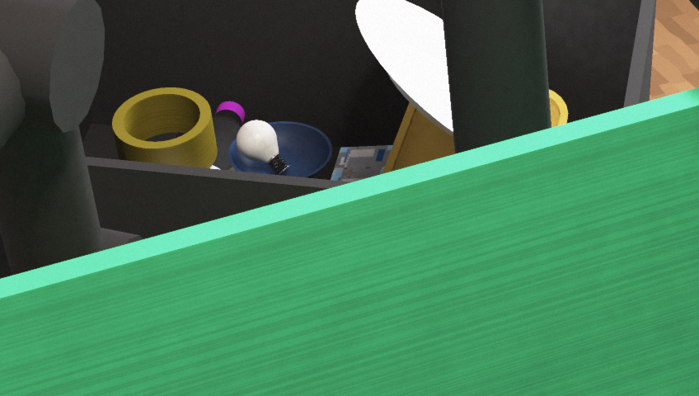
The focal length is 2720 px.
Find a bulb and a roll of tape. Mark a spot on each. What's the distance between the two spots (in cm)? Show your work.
Bulb: pixel (260, 144), depth ≈ 258.2 cm
Roll of tape: pixel (162, 119), depth ≈ 269.4 cm
Offset across the image ≈ 10.5 cm
Depth offset = 269.4 - 258.2 = 11.2 cm
Straight-line distance = sqrt(offset across the image^2 + depth offset^2) = sqrt(10.5^2 + 11.2^2) = 15.4 cm
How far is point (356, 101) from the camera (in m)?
2.813
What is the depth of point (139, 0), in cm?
278.9
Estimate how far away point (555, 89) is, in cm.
276.3
